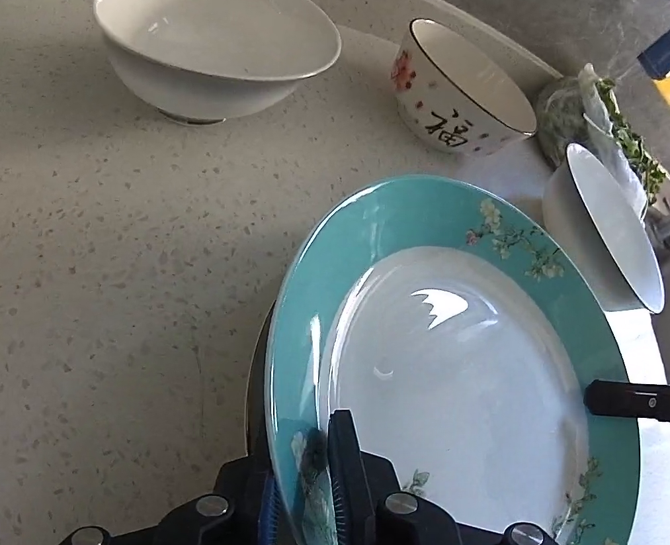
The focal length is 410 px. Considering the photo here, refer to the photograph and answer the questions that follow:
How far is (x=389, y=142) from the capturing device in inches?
10.64

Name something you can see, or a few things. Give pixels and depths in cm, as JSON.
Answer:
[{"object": "speckled tabletop", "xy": [21, 295], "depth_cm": 12.0}]

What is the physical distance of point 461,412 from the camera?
0.572ft

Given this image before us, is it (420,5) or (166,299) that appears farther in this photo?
(420,5)

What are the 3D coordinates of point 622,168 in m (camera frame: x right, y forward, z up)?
(0.338, 0.387, 0.133)

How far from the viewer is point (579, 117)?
41.5cm

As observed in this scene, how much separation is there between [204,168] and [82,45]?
12.9cm

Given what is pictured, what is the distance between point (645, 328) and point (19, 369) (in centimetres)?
56.0

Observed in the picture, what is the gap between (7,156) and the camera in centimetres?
13.9

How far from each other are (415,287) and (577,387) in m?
0.120

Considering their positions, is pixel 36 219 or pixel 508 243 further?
pixel 508 243

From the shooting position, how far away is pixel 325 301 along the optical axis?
0.497 ft

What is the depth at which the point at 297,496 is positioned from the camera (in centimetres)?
9.6

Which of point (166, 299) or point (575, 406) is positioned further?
point (575, 406)

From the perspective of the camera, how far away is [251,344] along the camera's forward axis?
0.521 feet

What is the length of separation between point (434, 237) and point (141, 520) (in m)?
0.173

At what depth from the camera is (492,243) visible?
210mm

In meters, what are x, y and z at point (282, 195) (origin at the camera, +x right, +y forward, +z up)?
(-0.025, 0.200, 0.039)
